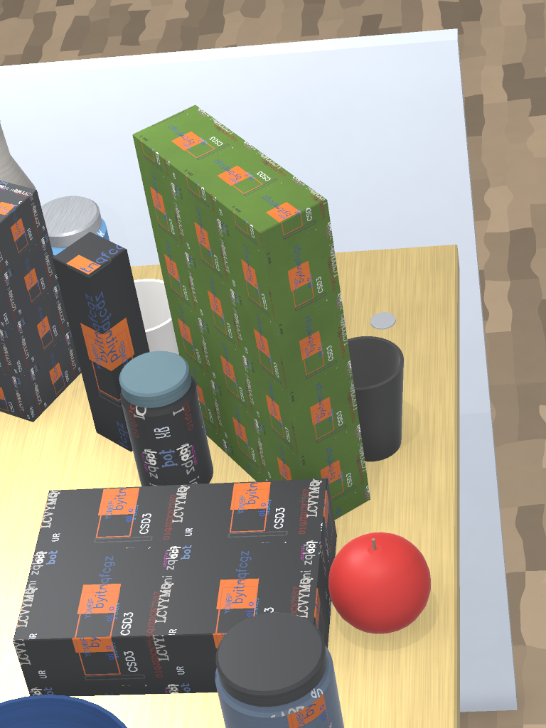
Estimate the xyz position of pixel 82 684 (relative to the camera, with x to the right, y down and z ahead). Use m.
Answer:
(-0.140, 0.236, 1.489)

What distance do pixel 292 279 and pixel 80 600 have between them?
11.11 inches

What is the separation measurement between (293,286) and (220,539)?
8.03 inches

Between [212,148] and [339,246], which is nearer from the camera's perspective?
[212,148]

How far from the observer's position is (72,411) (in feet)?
5.758

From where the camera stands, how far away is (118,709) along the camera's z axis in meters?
1.484

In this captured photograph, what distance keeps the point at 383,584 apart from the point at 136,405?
256 mm

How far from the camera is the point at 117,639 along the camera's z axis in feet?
4.771

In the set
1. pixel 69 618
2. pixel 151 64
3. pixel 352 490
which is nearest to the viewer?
pixel 69 618

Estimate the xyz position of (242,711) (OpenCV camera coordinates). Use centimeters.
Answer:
(-2.0, 22.5, 131.3)

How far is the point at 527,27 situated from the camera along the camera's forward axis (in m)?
3.738

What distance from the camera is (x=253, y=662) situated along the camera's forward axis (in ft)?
4.326

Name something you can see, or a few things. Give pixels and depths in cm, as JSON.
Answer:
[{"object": "coin", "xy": [382, 320], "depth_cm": 179.0}, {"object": "jar", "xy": [276, 675], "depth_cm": 130.7}]

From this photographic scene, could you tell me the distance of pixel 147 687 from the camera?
4.873 ft

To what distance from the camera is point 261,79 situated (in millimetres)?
1942

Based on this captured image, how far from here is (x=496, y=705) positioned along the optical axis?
8.182 ft

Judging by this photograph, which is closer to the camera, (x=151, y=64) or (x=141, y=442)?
(x=141, y=442)

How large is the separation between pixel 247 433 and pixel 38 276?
0.767 feet
